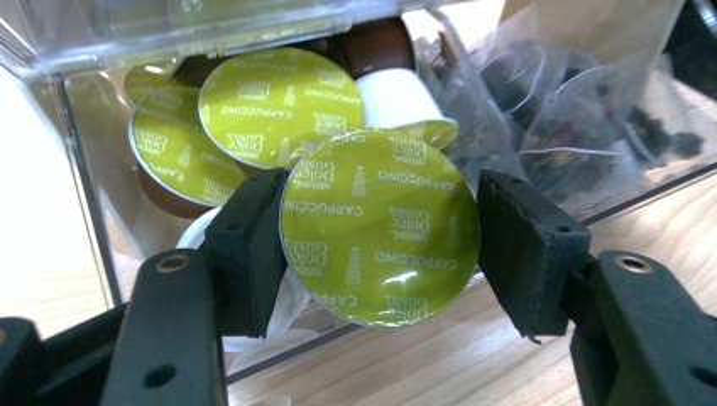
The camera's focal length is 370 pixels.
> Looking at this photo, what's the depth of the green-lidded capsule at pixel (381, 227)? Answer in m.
About 0.087 m.
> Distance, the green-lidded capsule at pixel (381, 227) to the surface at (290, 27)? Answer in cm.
About 6.9 cm.
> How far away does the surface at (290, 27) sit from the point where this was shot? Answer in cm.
About 11.1 cm.
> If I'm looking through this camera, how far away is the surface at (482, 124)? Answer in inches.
About 6.3 in.
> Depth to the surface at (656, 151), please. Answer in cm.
About 17.6 cm.
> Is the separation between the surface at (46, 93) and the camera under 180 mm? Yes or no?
Yes.
